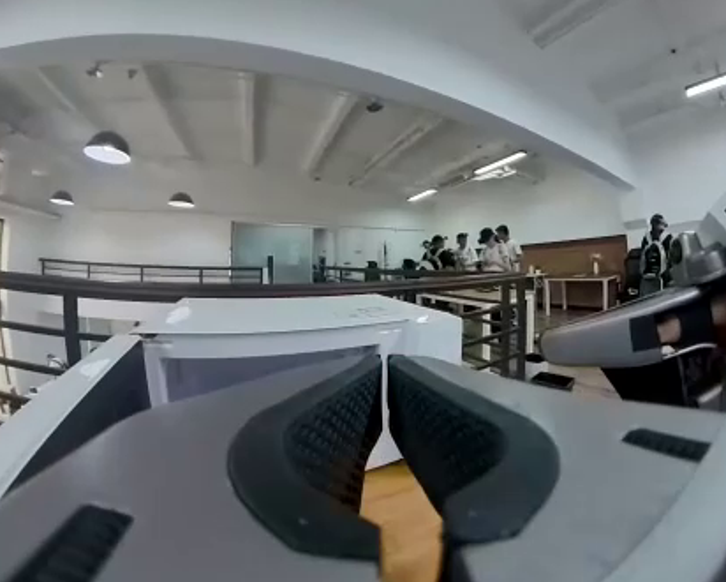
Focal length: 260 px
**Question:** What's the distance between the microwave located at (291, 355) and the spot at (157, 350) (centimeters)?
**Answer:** 15.7 cm.

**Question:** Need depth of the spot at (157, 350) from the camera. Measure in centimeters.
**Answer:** 26.6 cm.

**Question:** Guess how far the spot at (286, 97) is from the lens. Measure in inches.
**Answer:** 119.9 in.

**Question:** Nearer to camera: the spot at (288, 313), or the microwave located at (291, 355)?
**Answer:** The microwave located at (291, 355).

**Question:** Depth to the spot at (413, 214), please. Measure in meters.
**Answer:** 5.032 m.

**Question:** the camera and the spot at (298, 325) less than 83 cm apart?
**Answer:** Yes.

